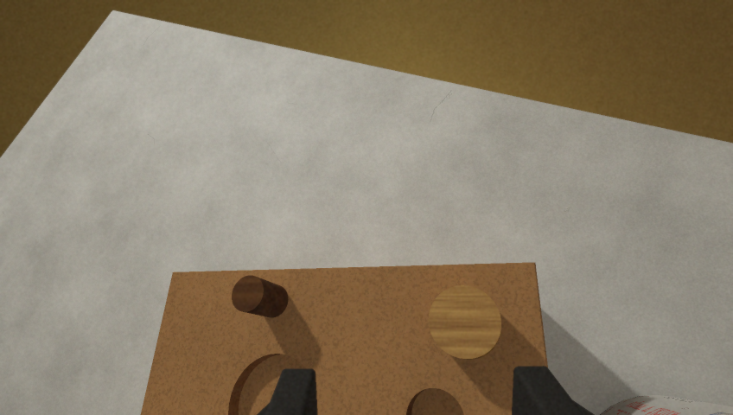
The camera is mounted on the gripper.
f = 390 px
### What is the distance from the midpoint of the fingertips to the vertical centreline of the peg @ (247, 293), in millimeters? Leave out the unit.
75

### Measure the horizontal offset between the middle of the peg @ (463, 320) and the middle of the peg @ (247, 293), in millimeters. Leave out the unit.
81

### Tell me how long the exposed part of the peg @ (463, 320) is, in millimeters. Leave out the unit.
14

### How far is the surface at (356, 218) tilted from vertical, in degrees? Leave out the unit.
90

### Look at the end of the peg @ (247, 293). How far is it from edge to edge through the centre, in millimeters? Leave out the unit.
14

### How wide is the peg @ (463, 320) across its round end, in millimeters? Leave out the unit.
23

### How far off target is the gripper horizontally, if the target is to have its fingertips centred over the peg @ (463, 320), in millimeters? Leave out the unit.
26

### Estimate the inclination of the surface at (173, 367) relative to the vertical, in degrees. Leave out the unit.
90

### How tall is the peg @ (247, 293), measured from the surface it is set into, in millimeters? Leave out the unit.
20

